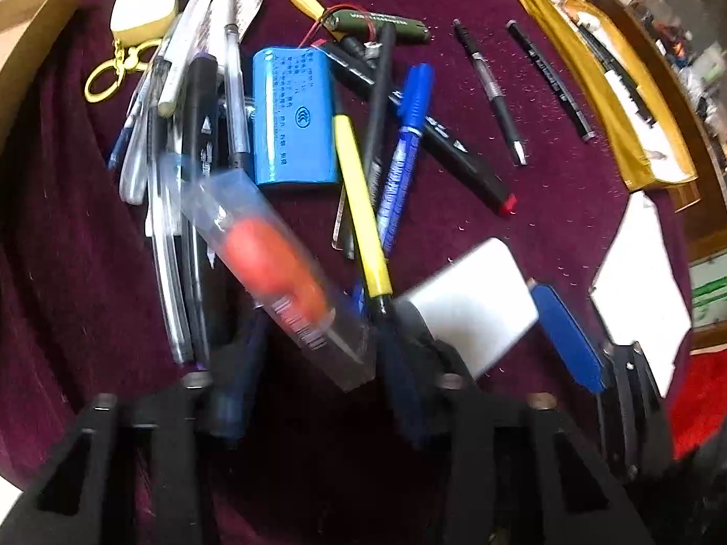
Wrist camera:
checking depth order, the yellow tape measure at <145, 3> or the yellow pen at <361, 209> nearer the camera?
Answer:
Looks like the yellow pen.
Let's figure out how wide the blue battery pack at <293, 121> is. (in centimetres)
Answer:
3.4 centimetres, roughly.
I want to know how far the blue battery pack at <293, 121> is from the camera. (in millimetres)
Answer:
Around 129 millimetres.
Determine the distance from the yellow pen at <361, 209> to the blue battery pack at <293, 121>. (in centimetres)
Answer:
I'd say 4.7 centimetres.
